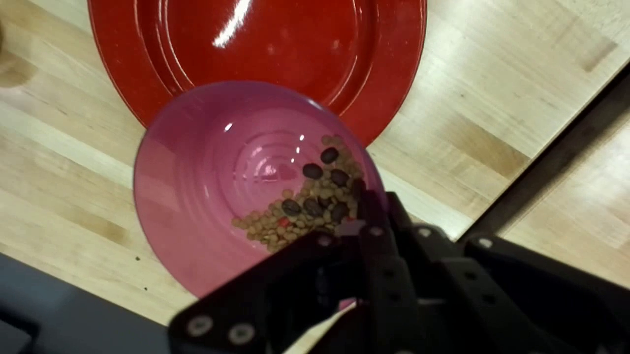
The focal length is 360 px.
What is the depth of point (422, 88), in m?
0.318
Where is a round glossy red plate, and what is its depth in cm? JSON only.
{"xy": [295, 29], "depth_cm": 29.8}
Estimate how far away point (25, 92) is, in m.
0.347
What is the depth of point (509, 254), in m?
0.113
